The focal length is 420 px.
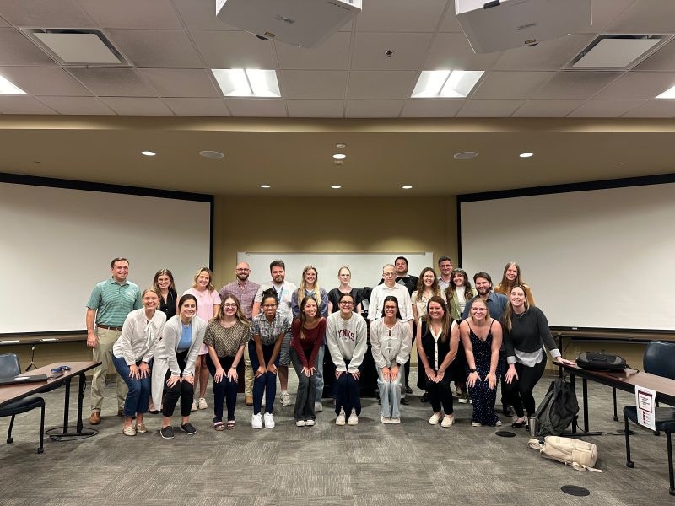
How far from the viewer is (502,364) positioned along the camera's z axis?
4.18 m

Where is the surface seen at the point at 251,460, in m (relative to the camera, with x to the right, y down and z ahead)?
(-0.65, 1.56, 3.17)

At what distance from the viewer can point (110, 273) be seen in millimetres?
6488

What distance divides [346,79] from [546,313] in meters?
5.09

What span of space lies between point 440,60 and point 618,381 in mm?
2722

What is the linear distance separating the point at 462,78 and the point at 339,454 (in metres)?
3.33

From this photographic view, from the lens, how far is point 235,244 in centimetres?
746

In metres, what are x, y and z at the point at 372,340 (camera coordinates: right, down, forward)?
(0.35, 0.86, 4.17)

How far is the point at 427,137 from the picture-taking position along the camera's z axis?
14.6 ft

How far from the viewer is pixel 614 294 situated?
20.6 feet

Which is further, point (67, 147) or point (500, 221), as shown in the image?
point (500, 221)

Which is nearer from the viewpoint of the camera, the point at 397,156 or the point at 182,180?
the point at 397,156

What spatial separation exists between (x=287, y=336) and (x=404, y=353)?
4.01 ft

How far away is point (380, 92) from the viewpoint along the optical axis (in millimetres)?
3797

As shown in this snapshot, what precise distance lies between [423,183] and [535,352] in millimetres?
3364

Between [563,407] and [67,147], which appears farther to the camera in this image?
[67,147]

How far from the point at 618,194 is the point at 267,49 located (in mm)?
5695

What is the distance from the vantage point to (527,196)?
6.86 m

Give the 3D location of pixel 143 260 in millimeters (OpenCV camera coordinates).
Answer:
(-3092, 115, 6750)

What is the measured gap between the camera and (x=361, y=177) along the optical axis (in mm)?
6125

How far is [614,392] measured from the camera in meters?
4.24

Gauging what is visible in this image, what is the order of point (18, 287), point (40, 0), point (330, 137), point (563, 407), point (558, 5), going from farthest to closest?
point (18, 287) > point (330, 137) > point (563, 407) > point (40, 0) > point (558, 5)

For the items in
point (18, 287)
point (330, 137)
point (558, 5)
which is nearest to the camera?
point (558, 5)
